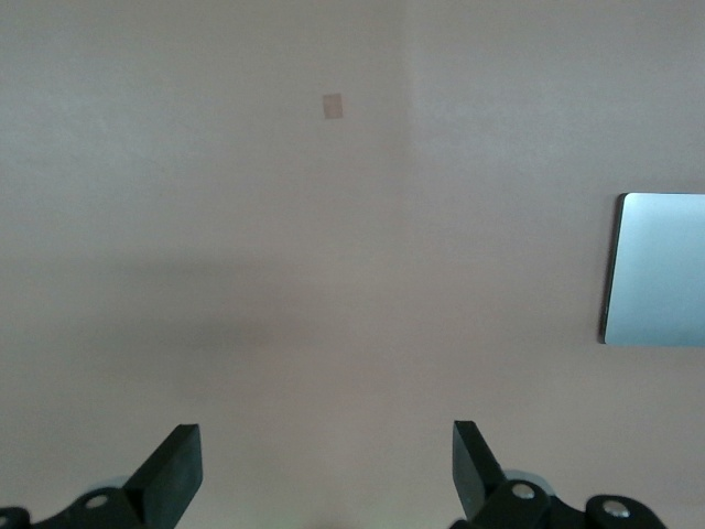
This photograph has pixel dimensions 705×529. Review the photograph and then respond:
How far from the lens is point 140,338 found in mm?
595

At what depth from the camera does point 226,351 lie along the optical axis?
59.9 centimetres

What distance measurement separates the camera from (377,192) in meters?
0.558

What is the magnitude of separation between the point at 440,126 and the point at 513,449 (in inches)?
18.71

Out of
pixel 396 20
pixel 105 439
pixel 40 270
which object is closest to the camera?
pixel 396 20

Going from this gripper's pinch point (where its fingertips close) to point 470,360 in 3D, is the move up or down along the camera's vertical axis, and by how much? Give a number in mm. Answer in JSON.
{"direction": "down", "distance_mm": 67}

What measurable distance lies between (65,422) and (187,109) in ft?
1.585

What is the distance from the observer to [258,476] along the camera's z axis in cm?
63.7

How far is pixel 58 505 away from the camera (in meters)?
0.645

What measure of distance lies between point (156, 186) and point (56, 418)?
37.5cm

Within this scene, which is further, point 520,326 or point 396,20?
point 520,326

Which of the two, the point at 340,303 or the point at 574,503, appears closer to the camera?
the point at 340,303

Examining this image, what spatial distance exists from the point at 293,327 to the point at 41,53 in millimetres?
466

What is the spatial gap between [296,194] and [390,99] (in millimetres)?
169

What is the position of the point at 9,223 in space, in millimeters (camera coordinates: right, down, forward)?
(-461, -61, 563)

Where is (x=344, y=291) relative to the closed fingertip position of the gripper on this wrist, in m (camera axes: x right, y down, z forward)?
(-0.006, -0.032, 0.420)

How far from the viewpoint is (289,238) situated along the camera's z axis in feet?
1.869

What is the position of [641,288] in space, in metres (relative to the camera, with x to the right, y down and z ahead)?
(0.391, 0.026, 0.579)

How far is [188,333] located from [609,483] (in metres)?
0.663

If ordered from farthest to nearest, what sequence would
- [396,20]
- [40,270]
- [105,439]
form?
[105,439] > [40,270] > [396,20]

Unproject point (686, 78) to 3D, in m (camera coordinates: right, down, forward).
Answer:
(0.416, -0.240, 0.533)

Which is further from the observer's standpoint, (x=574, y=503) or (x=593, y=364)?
(x=574, y=503)

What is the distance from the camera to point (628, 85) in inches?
21.03

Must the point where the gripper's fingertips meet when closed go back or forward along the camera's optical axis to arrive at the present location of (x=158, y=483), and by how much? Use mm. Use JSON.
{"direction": "back", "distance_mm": 47}

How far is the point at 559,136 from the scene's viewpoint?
54.6 cm

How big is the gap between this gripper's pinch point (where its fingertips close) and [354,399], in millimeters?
467

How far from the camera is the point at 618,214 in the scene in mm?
565
